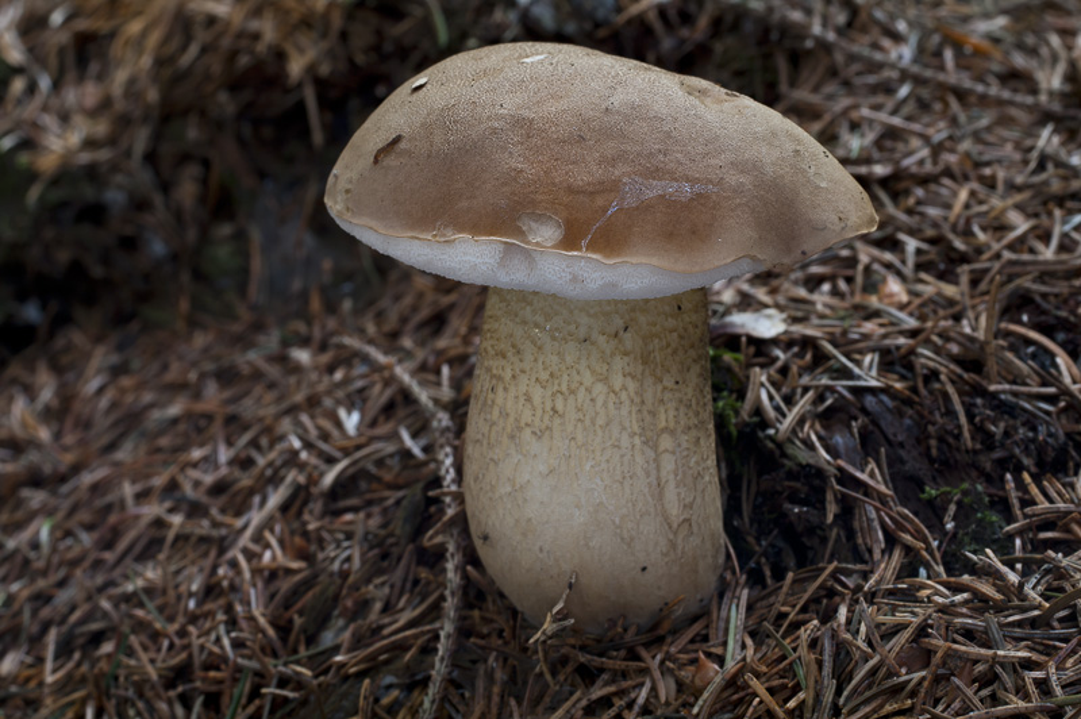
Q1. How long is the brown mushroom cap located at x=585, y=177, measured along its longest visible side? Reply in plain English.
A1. Taking its longest dimension, the brown mushroom cap located at x=585, y=177 measures about 0.098 m.

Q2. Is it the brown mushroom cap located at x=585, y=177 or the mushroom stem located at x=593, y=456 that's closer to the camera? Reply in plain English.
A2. Comparing the brown mushroom cap located at x=585, y=177 with the mushroom stem located at x=593, y=456, the nearer to the camera is the brown mushroom cap.

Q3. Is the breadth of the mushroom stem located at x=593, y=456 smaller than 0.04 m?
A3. Nope

